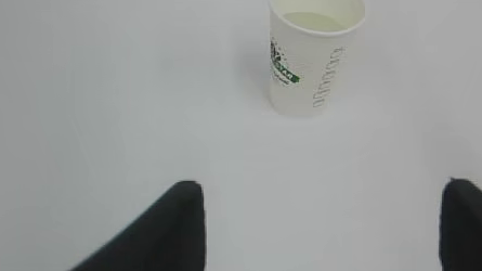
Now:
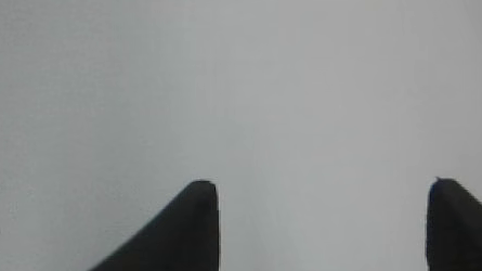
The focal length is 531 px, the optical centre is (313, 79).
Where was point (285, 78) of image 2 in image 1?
[232, 207]
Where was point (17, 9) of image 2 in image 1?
out of view
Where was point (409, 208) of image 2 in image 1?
out of view
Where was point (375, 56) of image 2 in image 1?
[329, 192]
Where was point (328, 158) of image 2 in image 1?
out of view
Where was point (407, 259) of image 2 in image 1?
out of view
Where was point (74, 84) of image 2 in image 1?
out of view
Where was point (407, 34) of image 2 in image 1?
[363, 171]
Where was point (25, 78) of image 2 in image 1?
out of view
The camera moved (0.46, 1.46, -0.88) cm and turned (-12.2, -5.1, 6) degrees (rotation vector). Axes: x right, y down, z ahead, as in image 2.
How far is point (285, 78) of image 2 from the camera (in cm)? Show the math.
Match in image 1: (232, 207)
Lens distortion: small
Corrected for the turn = (232, 207) rotated by (12.2, 5.1, -6) degrees = (289, 96)
Parallax in y = 96 - 78 = 18 px
Pixels from centre = 96 - 79 = 17 px
Depth = (focal length · move down - pixels from centre · move ahead) / parallax = (531 · 1.46 - 17 · (-0.88)) / 18 = (775.26 - (-14.96)) / 18 = 790.22 / 18 = 43.9 cm
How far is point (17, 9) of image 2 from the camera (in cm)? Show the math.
Match in image 1: out of view, so can't triangulate
Depth by eye ≈ 48.0 cm
